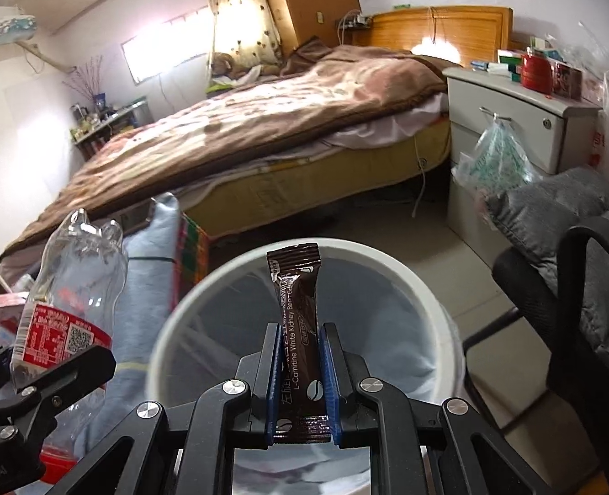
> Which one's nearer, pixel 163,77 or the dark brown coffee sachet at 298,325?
The dark brown coffee sachet at 298,325
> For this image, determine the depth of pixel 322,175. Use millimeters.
774 mm
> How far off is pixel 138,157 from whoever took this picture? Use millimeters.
1041 mm
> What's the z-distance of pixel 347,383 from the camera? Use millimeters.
79 mm
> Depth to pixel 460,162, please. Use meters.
0.660 m
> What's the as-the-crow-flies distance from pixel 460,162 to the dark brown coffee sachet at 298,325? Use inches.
29.3 in
